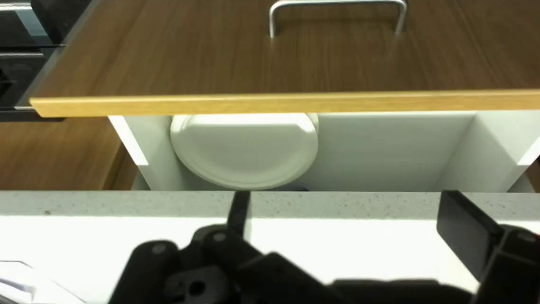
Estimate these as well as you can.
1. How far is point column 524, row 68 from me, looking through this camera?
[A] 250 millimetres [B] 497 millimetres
A
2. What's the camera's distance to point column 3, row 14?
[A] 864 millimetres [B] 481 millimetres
B
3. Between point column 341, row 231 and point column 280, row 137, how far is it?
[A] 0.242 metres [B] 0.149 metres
B
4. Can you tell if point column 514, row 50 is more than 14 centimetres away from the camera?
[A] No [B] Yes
B
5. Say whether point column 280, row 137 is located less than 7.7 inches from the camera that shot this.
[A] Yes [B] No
B
